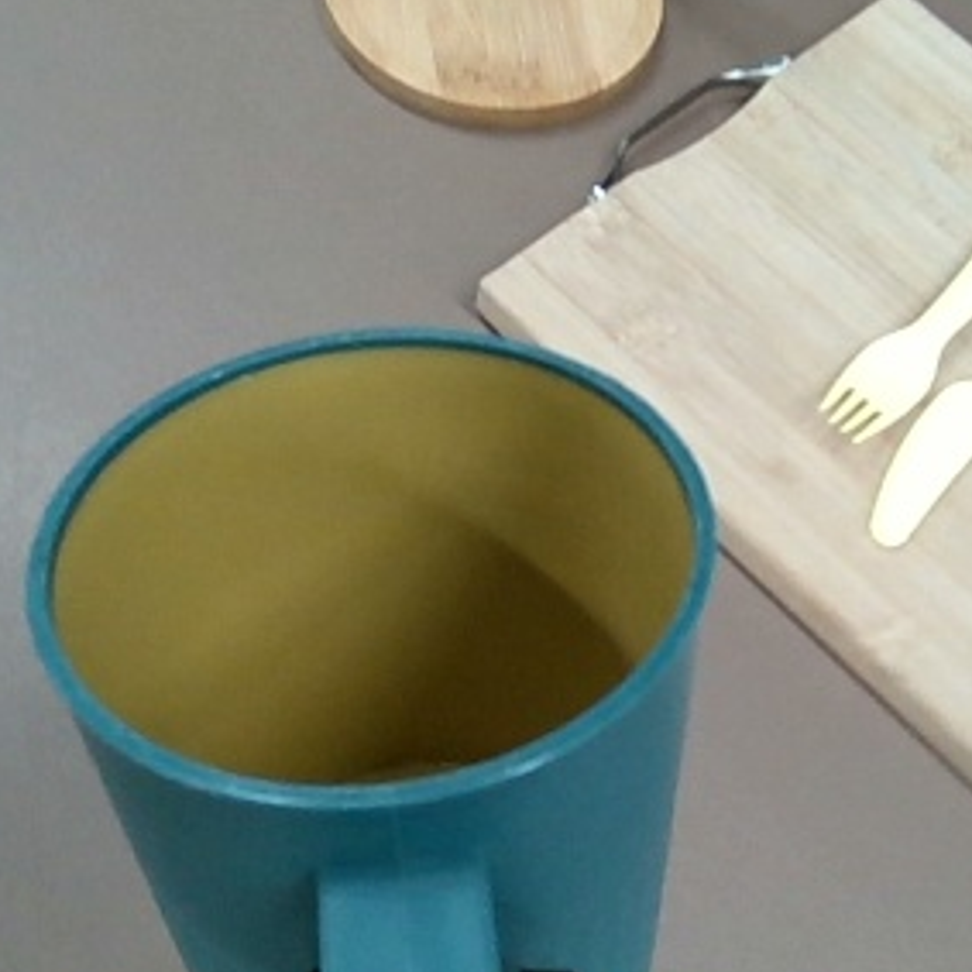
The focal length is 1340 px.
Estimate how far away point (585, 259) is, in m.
0.471
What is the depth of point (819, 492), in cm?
44.4
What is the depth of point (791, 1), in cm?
56.1
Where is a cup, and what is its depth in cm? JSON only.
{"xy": [369, 585], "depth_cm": 20.4}
